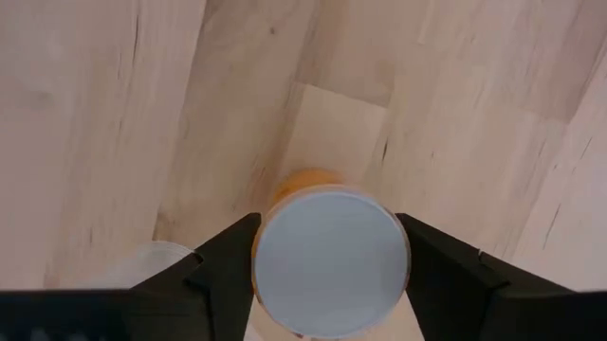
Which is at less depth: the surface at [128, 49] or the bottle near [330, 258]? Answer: the bottle near [330, 258]
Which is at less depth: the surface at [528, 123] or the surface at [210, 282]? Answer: the surface at [210, 282]
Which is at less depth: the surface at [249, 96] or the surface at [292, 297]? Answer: the surface at [292, 297]
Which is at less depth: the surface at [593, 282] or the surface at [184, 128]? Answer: the surface at [184, 128]
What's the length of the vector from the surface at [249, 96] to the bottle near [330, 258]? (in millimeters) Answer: 88 mm
